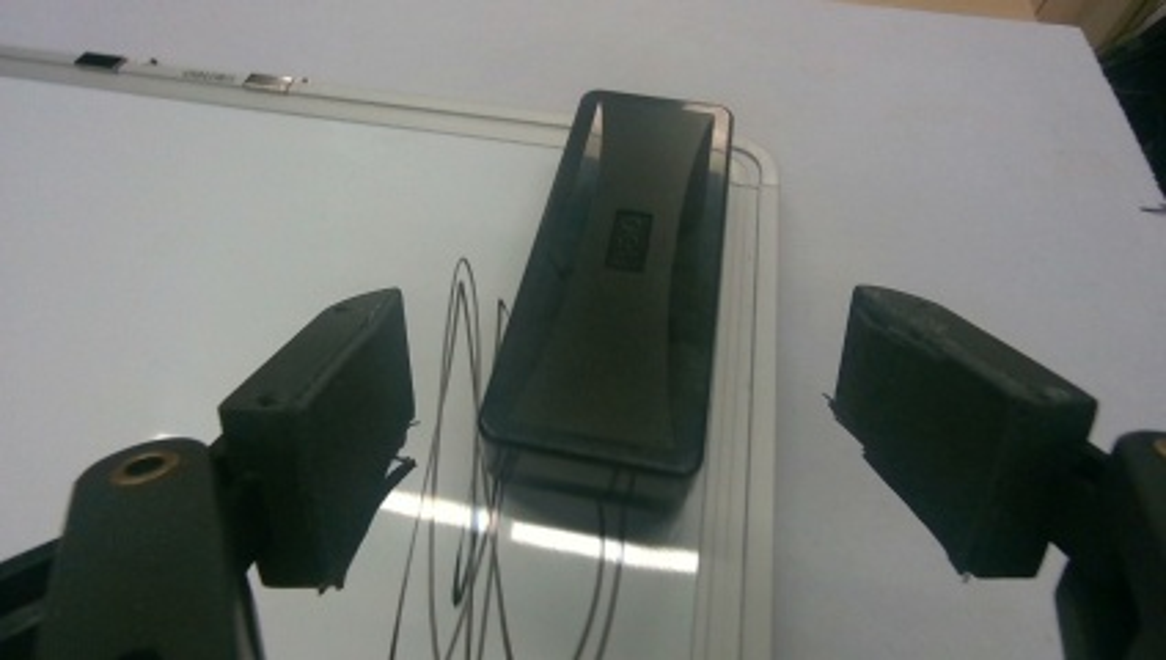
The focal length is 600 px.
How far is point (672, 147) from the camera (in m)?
0.182
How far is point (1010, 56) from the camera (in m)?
0.276
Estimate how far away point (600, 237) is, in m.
0.161
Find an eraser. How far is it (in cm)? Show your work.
Position in the image: (620, 276)
Edge pixels: (530, 261), (719, 296)
Span in pixels = √((719 − 530)² + (296 − 261)²) = 192 px
True span ≈ 5.0 cm
Distance from the camera = focal length × true span / span in pixels = 600 × 5.0 / 192 = 15.6 cm
